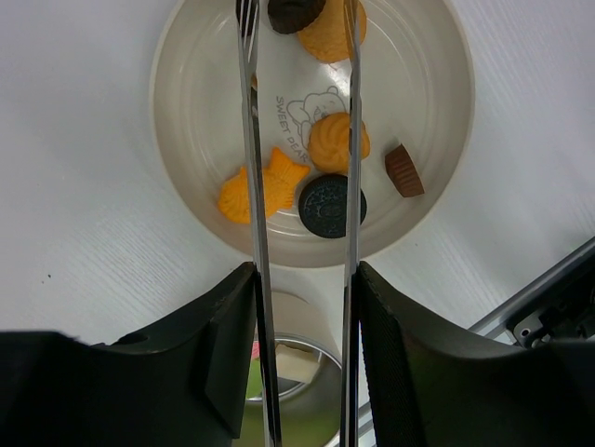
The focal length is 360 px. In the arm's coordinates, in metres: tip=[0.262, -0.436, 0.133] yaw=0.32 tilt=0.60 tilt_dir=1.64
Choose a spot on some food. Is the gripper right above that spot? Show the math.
Food: at (284, 174)
Going straight down, the gripper lands at: (280, 209)
Gap right in the image ≈ 0.002 m
Gap up in the image ≈ 0.023 m
Image right, in the arm's axes = (cos(yaw), sin(yaw)) = (cos(0.32), sin(0.32)) = (0.949, 0.315)
Image up, in the arm's axes = (-sin(yaw), cos(yaw)) = (-0.315, 0.949)
Move = gap right * image right + gap up * image up = 0.002 * (0.949, 0.315) + 0.023 * (-0.315, 0.949) = (-0.005, 0.022) m
Goal = tip + move = (0.262, -0.436) + (-0.005, 0.022) = (0.257, -0.414) m
Distance to move = sqrt((-0.005)^2 + 0.022^2) = 0.023 m
Lined up (within 0.02 m)? 0.023 >= 0.02, so no
